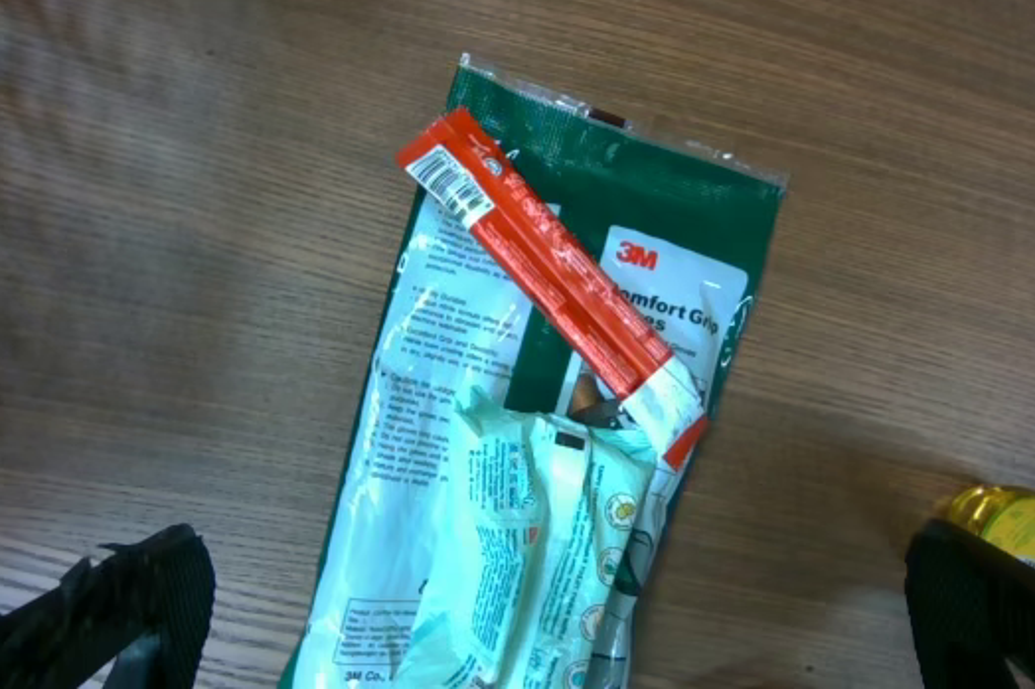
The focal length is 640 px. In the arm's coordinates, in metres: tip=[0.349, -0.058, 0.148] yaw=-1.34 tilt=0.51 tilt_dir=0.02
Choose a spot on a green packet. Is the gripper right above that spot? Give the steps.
Green packet: at (666, 208)
Going straight down, the gripper lands at: (529, 448)
Offset right in the picture ~ 0.055 m
Offset up in the picture ~ 0.092 m
Picture right, in the arm's axes = (cos(yaw), sin(yaw)) = (cos(-1.34), sin(-1.34)) = (0.229, -0.973)
Picture up, in the arm's axes = (-sin(yaw), cos(yaw)) = (0.973, 0.229)
Move = offset right * picture right + offset up * picture up = 0.055 * (0.229, -0.973) + 0.092 * (0.973, 0.229) = (0.102, -0.032) m
Goal = tip + move = (0.349, -0.058) + (0.102, -0.032) = (0.451, -0.090) m
Length of the move = sqrt(0.102**2 + (-0.032)**2) = 0.107 m
Lined up (within 0.02 m)? 0.107 >= 0.02, so no
